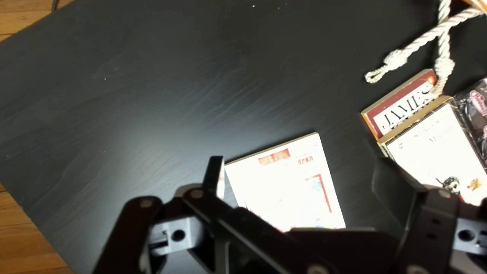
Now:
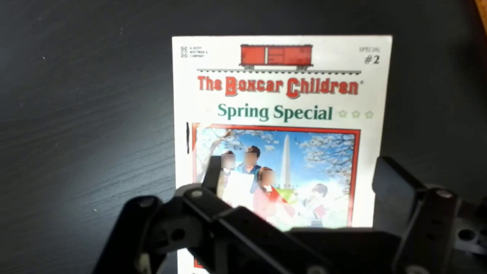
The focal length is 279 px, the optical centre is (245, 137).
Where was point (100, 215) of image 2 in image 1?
hidden
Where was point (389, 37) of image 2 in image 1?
[317, 134]
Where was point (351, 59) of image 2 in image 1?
[305, 147]
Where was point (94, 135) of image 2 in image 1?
hidden
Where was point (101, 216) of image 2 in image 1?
hidden
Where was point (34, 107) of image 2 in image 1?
hidden
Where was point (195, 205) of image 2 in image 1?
on the gripper
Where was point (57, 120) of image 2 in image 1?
hidden
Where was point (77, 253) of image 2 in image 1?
out of view
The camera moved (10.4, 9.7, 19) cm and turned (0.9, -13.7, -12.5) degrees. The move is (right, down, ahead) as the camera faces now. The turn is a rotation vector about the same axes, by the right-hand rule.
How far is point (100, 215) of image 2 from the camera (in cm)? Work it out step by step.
In image 1: hidden, so can't triangulate
Depth by eye ≈ 22.6 cm
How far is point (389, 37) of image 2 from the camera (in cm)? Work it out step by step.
In image 1: (317, 134)
Lens distortion: small
With the camera's turn undone = (317, 134) rotated by (-0.9, 13.7, 12.5) degrees = (392, 163)
Shift in y = 163 - 37 = 126 px
Pixels from centre = 163 - 137 = 26 px
Depth = (focal length × move down - pixels from centre × move ahead) / shift = (279 × 9.7 - 26 × 19) / 126 = (2706.3 - 494) / 126 = 2212.3 / 126 = 17.6 cm
